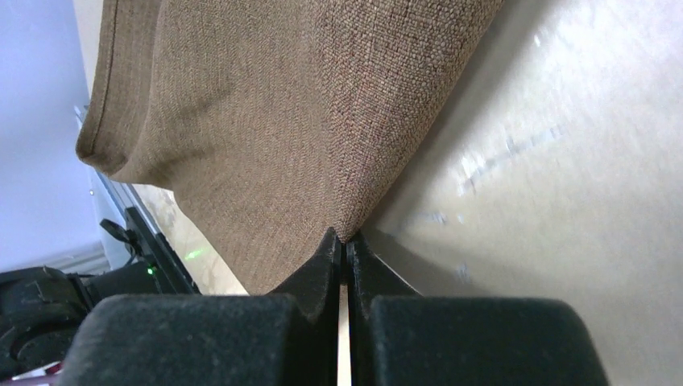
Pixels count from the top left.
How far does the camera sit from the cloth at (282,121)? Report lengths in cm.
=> It's about 15.6 cm away.
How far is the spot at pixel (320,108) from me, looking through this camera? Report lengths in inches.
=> The spot at pixel (320,108) sits about 5.2 in away.
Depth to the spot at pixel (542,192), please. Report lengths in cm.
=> Maybe 9.6 cm.
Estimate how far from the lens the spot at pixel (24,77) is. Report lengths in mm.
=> About 427 mm from the camera.
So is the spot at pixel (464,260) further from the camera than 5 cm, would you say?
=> yes
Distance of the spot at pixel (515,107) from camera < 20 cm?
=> yes
